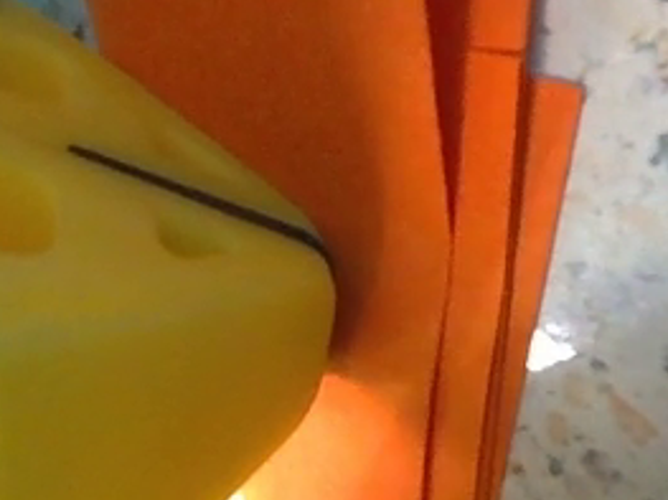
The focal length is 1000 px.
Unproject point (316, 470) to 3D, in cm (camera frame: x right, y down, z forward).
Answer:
(-0.2, 1.9, 8.4)

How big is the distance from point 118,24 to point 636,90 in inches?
1.75

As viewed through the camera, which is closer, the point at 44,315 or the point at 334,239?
the point at 44,315

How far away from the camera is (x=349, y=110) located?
0.074 m

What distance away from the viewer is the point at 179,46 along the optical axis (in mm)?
83

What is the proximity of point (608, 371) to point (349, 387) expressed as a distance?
2.1cm

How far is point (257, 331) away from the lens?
66 millimetres

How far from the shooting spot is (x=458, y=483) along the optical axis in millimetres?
77

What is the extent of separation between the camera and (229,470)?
7.1 centimetres

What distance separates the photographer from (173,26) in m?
0.082

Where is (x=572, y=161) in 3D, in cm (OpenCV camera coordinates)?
(1.6, -0.6, 6.7)

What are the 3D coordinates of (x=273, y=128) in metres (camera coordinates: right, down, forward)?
(-0.005, -0.009, 0.079)

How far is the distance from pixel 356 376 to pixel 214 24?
0.099 ft

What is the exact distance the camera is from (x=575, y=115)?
6.6 cm

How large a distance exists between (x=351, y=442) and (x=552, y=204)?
0.026m

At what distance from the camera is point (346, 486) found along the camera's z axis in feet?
0.269

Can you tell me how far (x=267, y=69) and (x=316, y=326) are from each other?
0.020 m

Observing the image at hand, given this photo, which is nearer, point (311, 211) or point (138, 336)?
point (138, 336)

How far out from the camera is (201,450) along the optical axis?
6.6 centimetres
